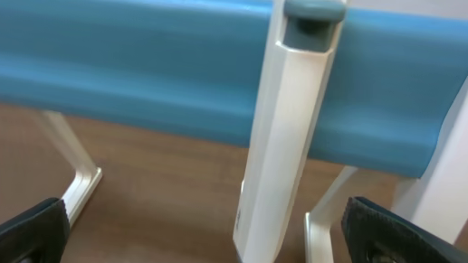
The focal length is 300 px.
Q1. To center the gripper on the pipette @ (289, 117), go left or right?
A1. Right

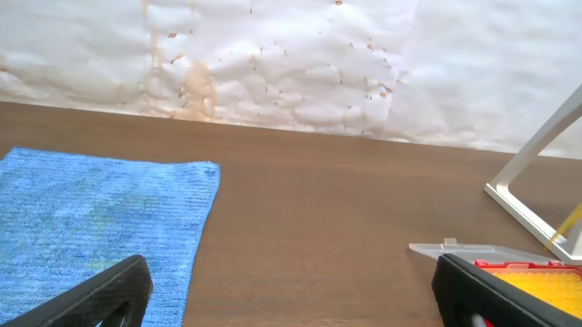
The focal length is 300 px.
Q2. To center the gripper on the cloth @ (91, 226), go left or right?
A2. Left

